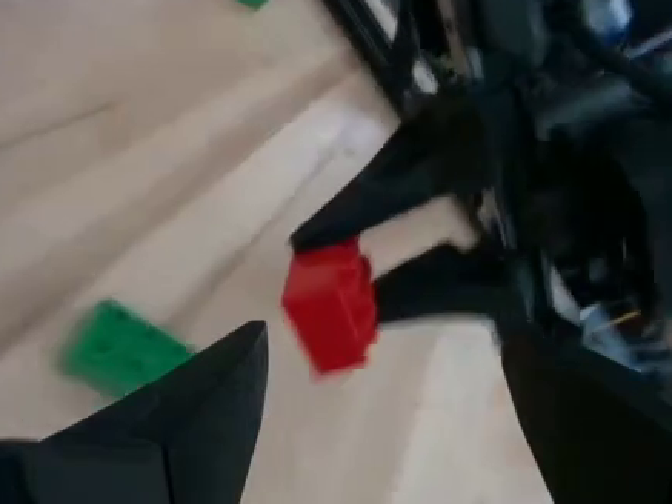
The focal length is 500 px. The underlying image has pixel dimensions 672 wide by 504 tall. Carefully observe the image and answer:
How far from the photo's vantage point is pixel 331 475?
0.302m

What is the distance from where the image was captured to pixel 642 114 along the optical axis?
0.175 metres

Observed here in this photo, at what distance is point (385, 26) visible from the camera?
578mm

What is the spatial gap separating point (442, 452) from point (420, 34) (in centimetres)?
32.5

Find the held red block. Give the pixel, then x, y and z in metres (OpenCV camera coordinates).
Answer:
(331,305), at (-0.001, 0.016, 0.153)

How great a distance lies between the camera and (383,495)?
0.330 metres

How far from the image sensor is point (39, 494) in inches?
1.48

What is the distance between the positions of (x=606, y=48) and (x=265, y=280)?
0.222m

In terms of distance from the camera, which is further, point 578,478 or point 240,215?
point 240,215

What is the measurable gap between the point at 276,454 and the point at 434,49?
221 millimetres

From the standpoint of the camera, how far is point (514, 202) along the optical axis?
0.180m

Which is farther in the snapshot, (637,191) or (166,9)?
(166,9)

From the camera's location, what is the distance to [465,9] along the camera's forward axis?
5.91 inches

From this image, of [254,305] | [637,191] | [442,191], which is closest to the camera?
[637,191]

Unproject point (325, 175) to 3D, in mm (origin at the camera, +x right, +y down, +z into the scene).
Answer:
(-9, -64, 422)

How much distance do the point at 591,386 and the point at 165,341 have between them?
19.5 centimetres

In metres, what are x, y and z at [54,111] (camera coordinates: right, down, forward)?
(-0.144, -0.072, 0.252)

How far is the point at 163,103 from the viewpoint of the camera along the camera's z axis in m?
0.312
